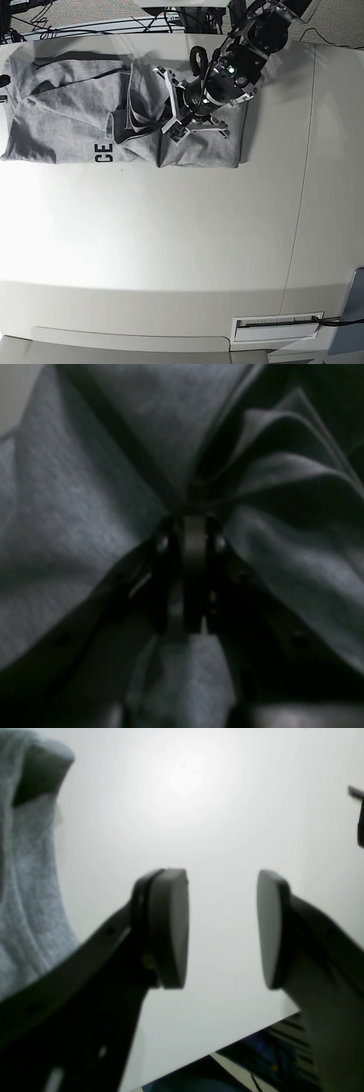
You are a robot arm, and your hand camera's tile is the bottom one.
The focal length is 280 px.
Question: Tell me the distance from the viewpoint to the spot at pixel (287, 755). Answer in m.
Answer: The spot at pixel (287, 755) sits about 0.317 metres away.

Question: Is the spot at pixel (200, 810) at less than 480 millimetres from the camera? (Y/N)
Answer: Y

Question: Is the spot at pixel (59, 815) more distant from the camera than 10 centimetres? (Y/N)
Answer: Y

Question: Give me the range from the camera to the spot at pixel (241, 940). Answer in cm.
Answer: Its depth is about 29.8 centimetres.

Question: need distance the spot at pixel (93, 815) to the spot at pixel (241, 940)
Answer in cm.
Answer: Looks like 18.6 centimetres.

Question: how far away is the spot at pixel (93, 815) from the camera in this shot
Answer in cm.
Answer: The spot at pixel (93, 815) sits about 21.5 centimetres away.

